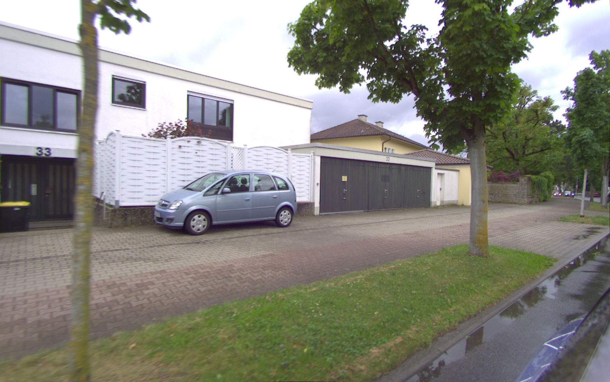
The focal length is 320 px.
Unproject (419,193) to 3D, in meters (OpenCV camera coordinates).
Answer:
(6.74, 0.31, 17.87)

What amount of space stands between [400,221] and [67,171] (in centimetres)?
1297

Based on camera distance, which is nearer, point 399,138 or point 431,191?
point 431,191

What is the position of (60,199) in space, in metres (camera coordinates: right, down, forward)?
(-9.40, 0.44, 12.36)

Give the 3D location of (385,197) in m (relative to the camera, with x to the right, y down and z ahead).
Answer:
(4.21, 0.50, 15.77)

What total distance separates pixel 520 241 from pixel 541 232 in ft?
7.81

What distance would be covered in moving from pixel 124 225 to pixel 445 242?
26.7ft

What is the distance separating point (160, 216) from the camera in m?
7.68

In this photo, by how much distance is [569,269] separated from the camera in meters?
23.2

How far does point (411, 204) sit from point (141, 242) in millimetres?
14336

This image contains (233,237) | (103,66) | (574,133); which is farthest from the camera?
(574,133)

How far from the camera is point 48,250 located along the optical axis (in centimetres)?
569

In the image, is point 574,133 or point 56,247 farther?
point 574,133

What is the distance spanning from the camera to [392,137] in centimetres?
3389

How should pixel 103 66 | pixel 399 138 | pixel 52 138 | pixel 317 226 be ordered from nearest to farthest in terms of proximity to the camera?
pixel 103 66 < pixel 317 226 < pixel 52 138 < pixel 399 138

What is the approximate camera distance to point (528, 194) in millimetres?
24403

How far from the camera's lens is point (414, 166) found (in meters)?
17.4

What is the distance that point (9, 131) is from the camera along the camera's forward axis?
36.9 feet

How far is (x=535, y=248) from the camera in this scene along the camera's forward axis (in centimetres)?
758

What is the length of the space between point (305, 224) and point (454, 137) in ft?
16.6

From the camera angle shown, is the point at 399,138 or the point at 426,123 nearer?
the point at 426,123

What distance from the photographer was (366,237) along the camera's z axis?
313 inches

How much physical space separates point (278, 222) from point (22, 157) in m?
10.0
